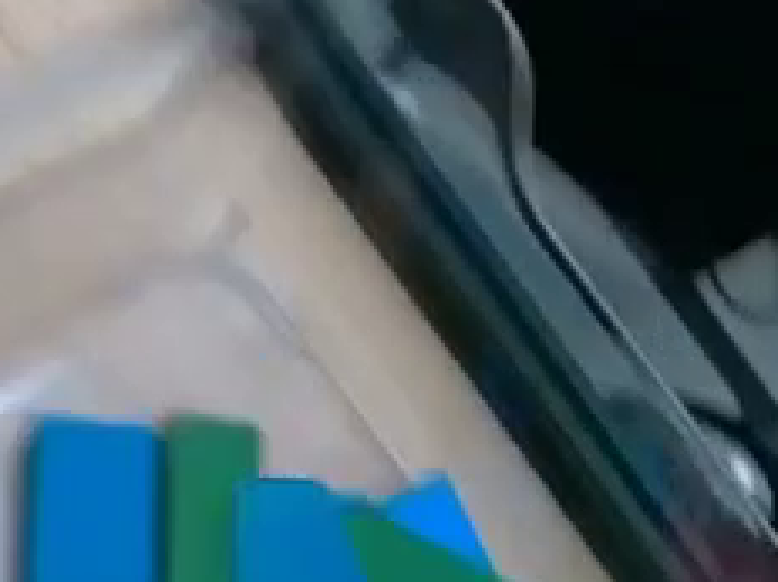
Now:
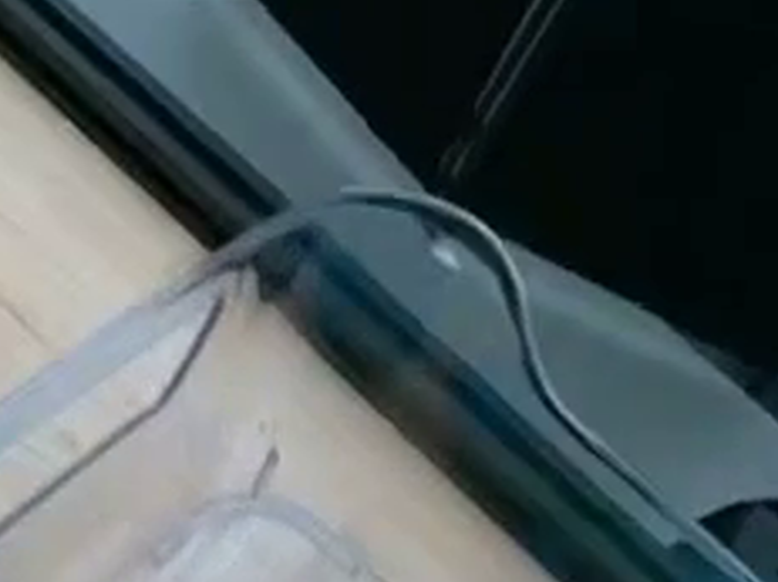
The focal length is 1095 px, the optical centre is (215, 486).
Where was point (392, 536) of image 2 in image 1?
[337, 323]
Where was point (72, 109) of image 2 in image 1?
out of view
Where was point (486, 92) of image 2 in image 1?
out of view
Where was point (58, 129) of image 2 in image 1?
out of view
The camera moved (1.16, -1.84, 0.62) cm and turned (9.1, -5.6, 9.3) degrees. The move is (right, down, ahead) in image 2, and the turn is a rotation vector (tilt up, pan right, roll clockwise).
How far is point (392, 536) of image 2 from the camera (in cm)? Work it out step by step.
Match in image 1: (337, 323)
Lens distortion: small
With the camera's turn undone = (337, 323) rotated by (-9.1, 5.6, -9.3) degrees = (430, 470)
Shift in y = 470 − 536 = -66 px
Pixels from centre = 470 − 486 = -16 px
Depth = (focal length × move down − pixels from centre × move ahead) / shift = (1095 × (-1.84) − (-16) × 0.62) / (-66) = (-2014.8 − (-9.92)) / (-66) = -2004.88 / (-66) = 30.4 cm
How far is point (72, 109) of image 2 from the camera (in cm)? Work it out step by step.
Match in image 1: out of view, so can't triangulate
Depth ≈ 33.6 cm
